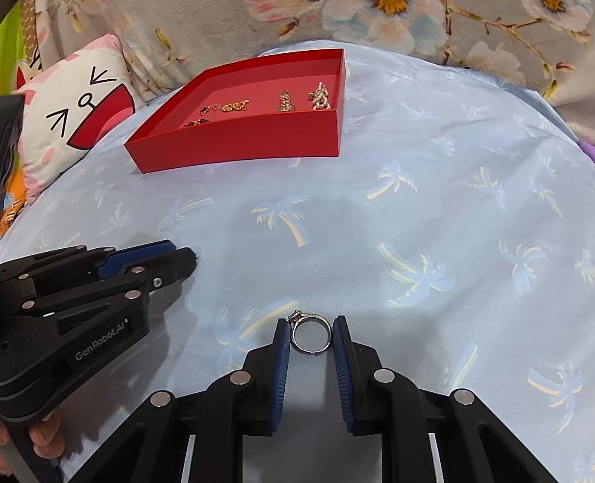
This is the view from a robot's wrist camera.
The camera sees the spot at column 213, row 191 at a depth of 22.3 cm.
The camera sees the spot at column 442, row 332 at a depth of 11.3 cm.
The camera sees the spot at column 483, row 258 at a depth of 13.7 cm.
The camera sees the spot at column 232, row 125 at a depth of 21.8 cm.
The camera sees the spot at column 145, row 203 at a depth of 23.2 cm.
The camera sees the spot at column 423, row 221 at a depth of 16.6 cm.
